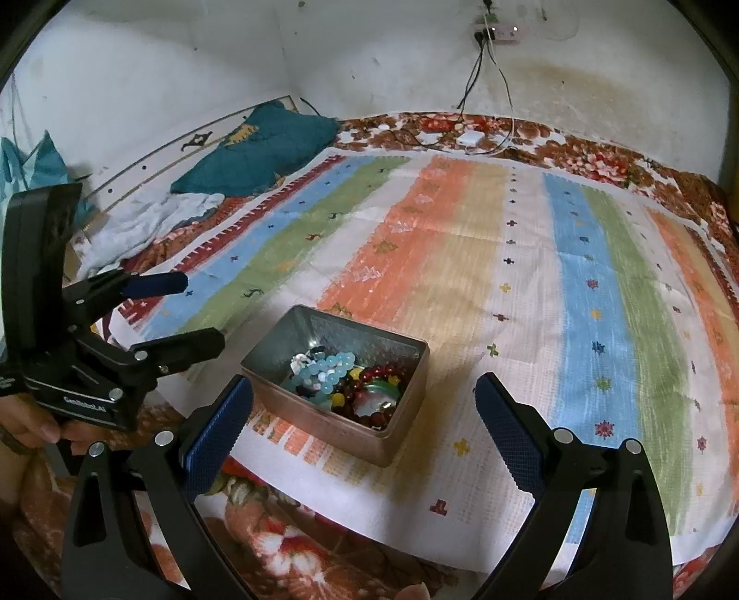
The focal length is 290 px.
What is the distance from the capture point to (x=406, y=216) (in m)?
0.51

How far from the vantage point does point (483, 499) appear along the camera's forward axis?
171mm

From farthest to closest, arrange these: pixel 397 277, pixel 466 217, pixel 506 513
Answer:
pixel 466 217 → pixel 397 277 → pixel 506 513

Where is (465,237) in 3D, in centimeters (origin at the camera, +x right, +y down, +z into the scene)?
(16.2, -10.9, 44.4)

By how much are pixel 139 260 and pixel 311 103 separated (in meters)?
1.12

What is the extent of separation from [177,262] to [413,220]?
0.49 metres

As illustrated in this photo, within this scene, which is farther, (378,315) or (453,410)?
(378,315)

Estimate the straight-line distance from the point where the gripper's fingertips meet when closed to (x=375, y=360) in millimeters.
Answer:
147

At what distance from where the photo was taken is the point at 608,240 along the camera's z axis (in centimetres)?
38.9

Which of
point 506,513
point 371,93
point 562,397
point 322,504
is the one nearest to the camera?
point 506,513

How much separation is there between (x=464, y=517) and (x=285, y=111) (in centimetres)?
134.5

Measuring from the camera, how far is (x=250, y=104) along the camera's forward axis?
0.93 metres

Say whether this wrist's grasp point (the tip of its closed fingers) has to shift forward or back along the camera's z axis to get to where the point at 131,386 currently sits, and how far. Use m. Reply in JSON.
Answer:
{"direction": "back", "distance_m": 0.044}

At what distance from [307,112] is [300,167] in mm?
625

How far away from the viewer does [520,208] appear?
0.49 m

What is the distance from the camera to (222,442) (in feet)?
0.26

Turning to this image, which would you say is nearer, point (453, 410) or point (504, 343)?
point (453, 410)

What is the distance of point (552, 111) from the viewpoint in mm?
711

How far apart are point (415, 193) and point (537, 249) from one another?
0.980ft

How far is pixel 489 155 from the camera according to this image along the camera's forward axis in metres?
0.72

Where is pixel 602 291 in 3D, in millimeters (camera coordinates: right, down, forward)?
(343, -17, 313)

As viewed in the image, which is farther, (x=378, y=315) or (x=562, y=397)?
(x=378, y=315)

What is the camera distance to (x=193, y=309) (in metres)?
0.40

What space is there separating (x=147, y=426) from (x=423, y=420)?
0.32 metres

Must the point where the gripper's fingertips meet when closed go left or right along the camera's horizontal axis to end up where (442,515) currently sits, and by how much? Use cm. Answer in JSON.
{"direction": "right", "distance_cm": 5.5}

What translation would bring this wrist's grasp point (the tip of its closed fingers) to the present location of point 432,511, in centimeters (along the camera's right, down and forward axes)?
(4.8, 12.4, 4.2)

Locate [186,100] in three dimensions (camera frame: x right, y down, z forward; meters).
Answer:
(-0.688, -0.765, 0.702)
